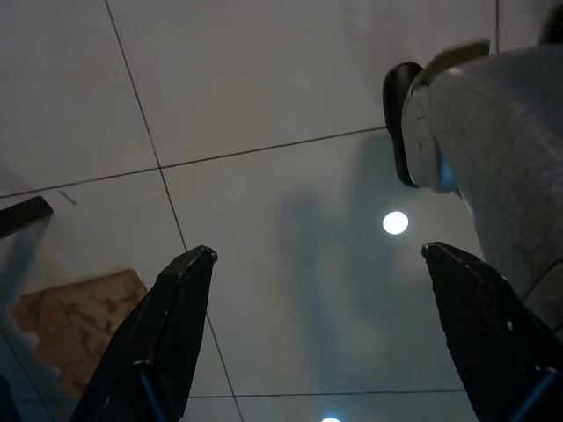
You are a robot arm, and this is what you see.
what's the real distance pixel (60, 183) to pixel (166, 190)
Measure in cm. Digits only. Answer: 21.1
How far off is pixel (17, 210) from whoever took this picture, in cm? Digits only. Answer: 61.2
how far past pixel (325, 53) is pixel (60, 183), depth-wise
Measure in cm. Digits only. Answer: 12.8
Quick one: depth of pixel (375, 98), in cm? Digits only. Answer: 56.3
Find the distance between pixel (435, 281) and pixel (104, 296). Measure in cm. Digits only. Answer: 80.9
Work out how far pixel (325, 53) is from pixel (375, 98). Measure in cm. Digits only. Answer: 10.4
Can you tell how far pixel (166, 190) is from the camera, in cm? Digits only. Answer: 65.9
